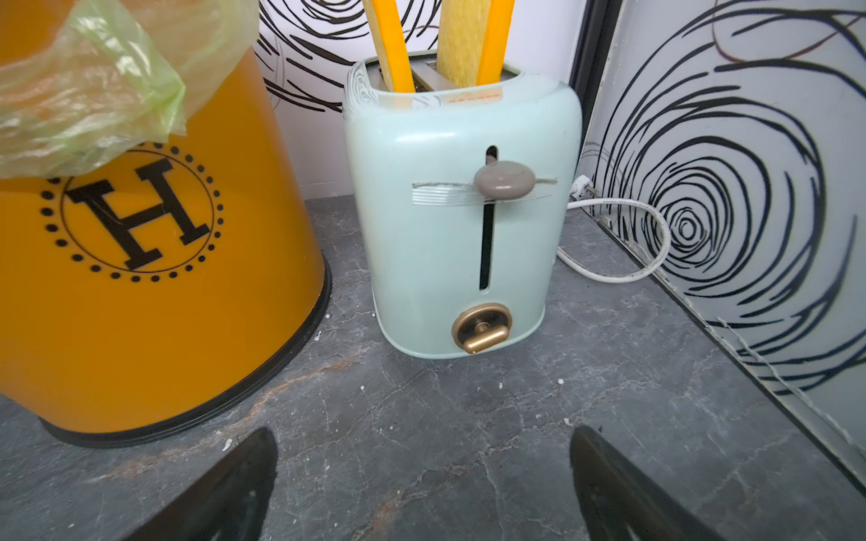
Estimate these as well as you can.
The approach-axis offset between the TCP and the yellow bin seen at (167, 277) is 7.6 centimetres.
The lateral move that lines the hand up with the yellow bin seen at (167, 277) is 13.6 centimetres to the left.
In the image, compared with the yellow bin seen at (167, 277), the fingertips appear lower.
